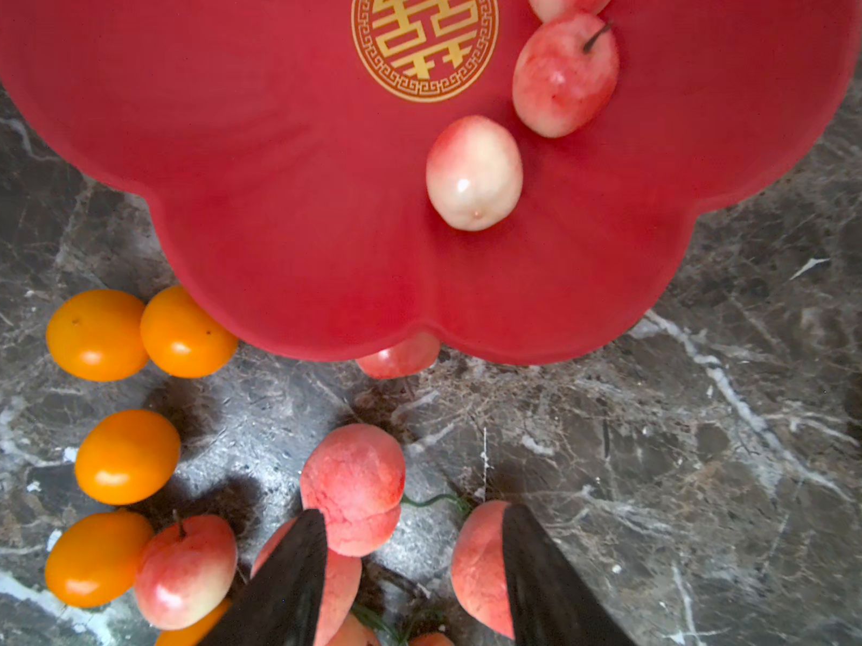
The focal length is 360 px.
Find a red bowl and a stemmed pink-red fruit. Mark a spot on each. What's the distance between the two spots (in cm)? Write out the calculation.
Red bowl: pixel (223, 106), depth ~ 13.1 cm
Stemmed pink-red fruit: pixel (564, 75), depth ~ 12.2 cm
Difference in the image plane ~ 12.0 cm
Depth difference = 13.1 - 12.2 = 0.9 cm
Total distance = sqrt(difference in the image plane**2 + depth difference**2) = sqrt(12.0**2 + 0.9**2) = 12.0 cm
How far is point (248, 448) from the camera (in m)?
0.162
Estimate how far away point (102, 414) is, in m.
0.159
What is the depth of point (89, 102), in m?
0.105
